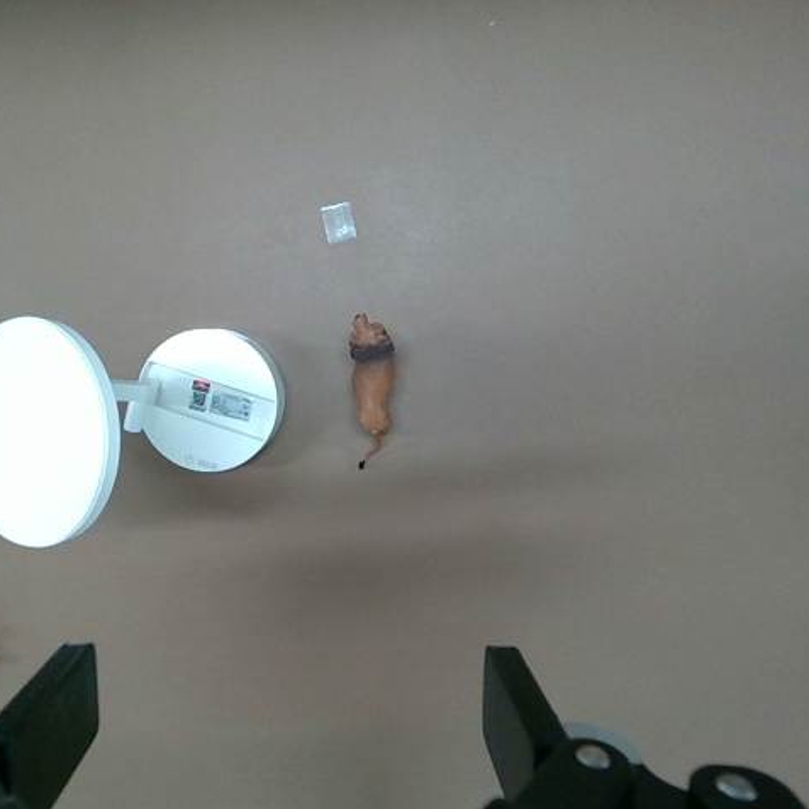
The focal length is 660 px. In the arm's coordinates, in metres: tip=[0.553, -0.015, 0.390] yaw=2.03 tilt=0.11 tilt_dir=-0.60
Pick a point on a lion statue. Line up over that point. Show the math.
Lion statue: pixel (375, 385)
Spot straight below the gripper: (365, 425)
Offset right in the image ~ 0.008 m
Offset up in the image ~ 0.033 m
Image right, in the arm's axes = (cos(yaw), sin(yaw)) = (cos(2.03), sin(2.03)) = (-0.443, 0.896)
Image up, in the arm's axes = (-sin(yaw), cos(yaw)) = (-0.896, -0.443)
Move = offset right * image right + offset up * image up = 0.008 * (-0.443, 0.896) + 0.033 * (-0.896, -0.443) = (-0.033, -0.007) m
New position = tip + move = (0.553, -0.015) + (-0.033, -0.007) = (0.520, -0.022) m
Distance to move = sqrt((-0.033)**2 + (-0.007)**2) = 0.034 m
Lined up to begin with (within 0.02 m)? 0.034 >= 0.02, so no
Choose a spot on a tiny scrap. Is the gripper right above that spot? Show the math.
Tiny scrap: pixel (340, 223)
Spot straight below the gripper: (365, 425)
Offset right in the image ~ -0.021 m
Offset up in the image ~ 0.163 m
Image right, in the arm's axes = (cos(yaw), sin(yaw)) = (cos(2.03), sin(2.03)) = (-0.443, 0.896)
Image up, in the arm's axes = (-sin(yaw), cos(yaw)) = (-0.896, -0.443)
Move = offset right * image right + offset up * image up = -0.021 * (-0.443, 0.896) + 0.163 * (-0.896, -0.443) = (-0.137, -0.091) m
New position = tip + move = (0.553, -0.015) + (-0.137, -0.091) = (0.416, -0.106) m
Distance to move = sqrt((-0.137)**2 + (-0.091)**2) = 0.164 m
Lined up (within 0.02 m)? 0.164 >= 0.02, so no
